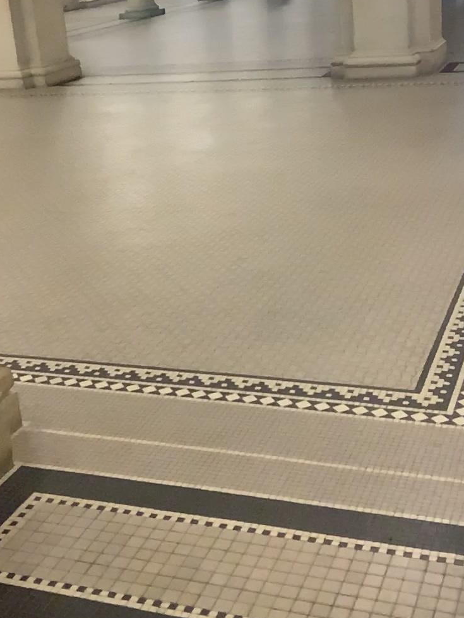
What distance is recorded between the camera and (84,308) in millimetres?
4242

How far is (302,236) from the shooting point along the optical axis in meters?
4.83

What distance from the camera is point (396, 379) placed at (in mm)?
3420

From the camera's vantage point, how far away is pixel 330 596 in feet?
7.82

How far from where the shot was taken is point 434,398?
327cm

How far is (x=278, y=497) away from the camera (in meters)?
2.80

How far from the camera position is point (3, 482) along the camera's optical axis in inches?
117

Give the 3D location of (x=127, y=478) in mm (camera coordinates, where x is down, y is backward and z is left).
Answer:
(484, -2964, 304)

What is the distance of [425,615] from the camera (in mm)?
2299

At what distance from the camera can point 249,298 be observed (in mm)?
4198
